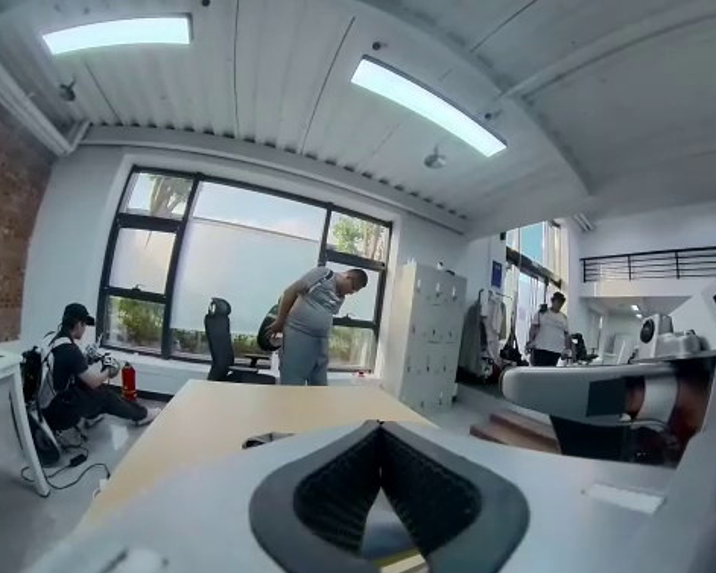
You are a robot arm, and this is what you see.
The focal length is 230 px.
The surface at x=386, y=160 has a depth from the camera of 2.4 meters.
Of the surface at x=538, y=158 and the surface at x=198, y=234, the more distant from the viewpoint is the surface at x=198, y=234.
The surface at x=427, y=260 sits 3.1 meters from the camera.
As the crow flies, the surface at x=427, y=260 to the surface at x=538, y=158 is 1.8 meters.
Straight-line distance, the surface at x=339, y=260 to the surface at x=386, y=160: 1.3 meters.
